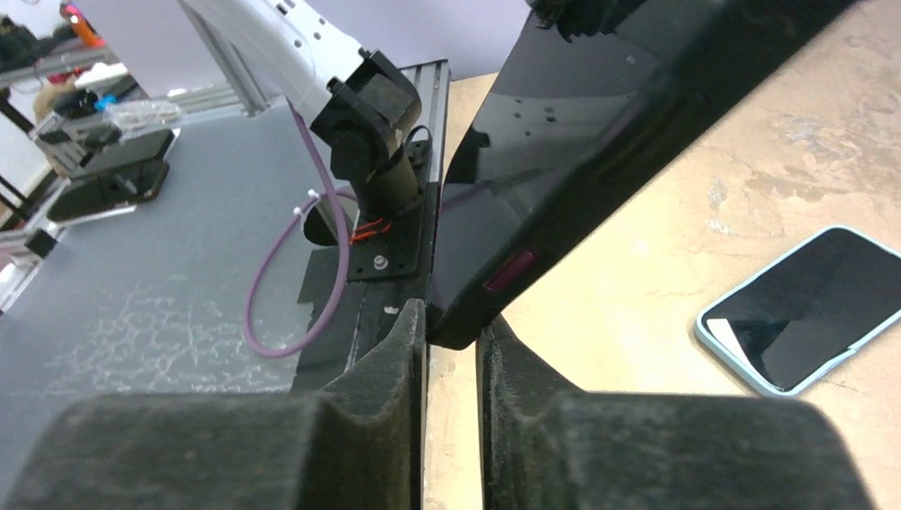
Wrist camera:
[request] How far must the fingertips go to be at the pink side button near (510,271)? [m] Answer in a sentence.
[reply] From the end effector fingertips to the pink side button near (510,271) it is 0.060 meters.
